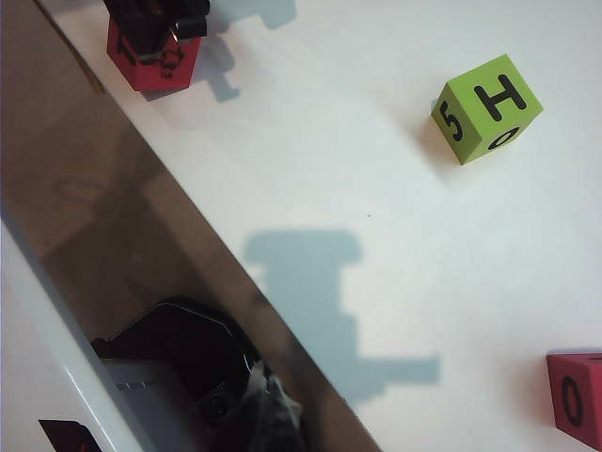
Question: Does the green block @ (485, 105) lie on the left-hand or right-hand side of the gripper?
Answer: right

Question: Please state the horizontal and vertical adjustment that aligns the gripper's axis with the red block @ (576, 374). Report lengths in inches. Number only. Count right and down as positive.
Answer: 7.1, 5.7

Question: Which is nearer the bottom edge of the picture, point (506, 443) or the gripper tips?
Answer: Point (506, 443).

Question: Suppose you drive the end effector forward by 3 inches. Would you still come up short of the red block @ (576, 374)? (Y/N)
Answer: Y.

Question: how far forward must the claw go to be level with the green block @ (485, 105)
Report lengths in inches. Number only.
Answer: 9.7

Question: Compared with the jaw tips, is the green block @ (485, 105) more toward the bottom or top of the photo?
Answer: Top.

